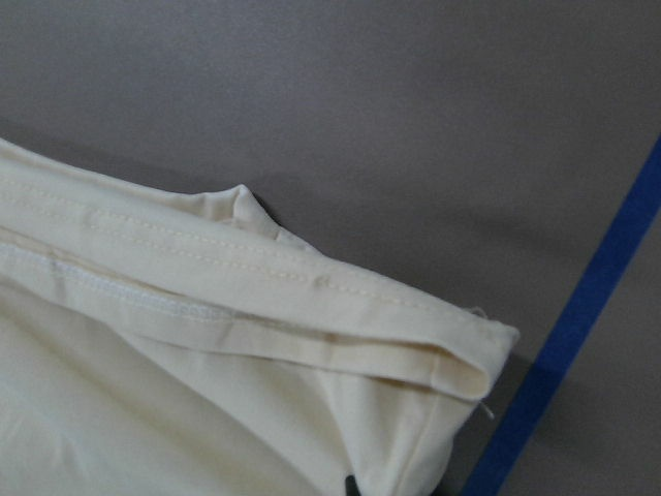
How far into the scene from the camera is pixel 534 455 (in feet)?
0.548

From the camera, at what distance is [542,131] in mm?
158

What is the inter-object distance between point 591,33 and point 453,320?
0.101 m

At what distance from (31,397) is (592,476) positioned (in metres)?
0.221

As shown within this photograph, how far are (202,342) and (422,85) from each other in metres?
0.123

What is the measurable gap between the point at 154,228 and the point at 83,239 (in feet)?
0.109

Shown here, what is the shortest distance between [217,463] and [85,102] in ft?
0.506

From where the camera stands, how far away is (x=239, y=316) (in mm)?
178

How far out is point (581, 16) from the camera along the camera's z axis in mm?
151

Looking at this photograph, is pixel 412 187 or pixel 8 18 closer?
pixel 412 187

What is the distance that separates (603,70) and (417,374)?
11.4 cm

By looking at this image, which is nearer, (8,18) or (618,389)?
(618,389)

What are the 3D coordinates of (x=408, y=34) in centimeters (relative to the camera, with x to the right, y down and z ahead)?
(2.6, -7.2, 16.2)

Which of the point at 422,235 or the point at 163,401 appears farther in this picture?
the point at 163,401

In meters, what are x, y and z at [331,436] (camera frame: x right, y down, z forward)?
(0.000, 0.067, 0.167)

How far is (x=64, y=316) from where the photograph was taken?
0.203m

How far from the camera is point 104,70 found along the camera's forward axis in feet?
0.635

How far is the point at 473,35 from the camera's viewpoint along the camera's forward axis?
0.158 meters

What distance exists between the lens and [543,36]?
0.154 m

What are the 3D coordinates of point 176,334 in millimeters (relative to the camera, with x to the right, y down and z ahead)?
(-60, 34, 186)

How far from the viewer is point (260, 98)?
0.581 feet
